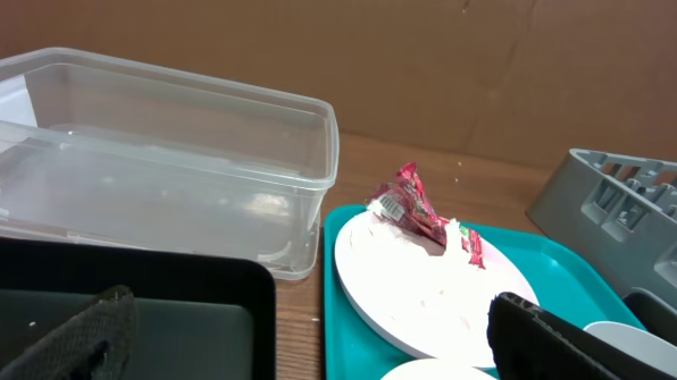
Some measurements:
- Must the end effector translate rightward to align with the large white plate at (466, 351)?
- yes
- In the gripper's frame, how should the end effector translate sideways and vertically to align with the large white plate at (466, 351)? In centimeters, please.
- 11.9 cm right and 17.5 cm down
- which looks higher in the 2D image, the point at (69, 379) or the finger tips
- the finger tips
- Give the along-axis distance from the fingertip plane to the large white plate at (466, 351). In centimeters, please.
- 12.6 cm
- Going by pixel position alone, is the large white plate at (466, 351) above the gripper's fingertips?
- no
